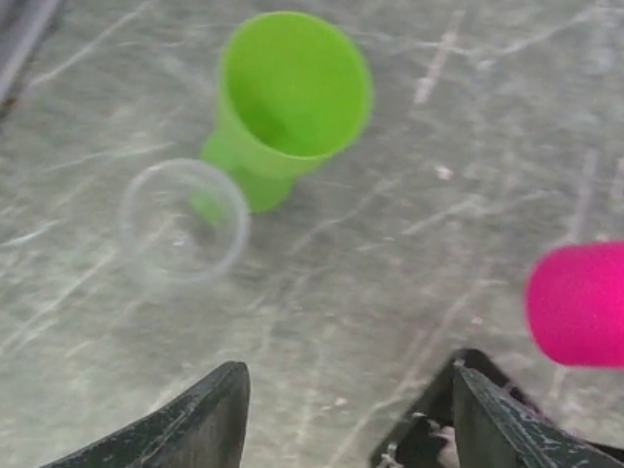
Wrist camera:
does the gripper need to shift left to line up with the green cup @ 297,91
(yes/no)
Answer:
Yes.
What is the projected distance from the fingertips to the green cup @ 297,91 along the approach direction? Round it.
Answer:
26 centimetres.
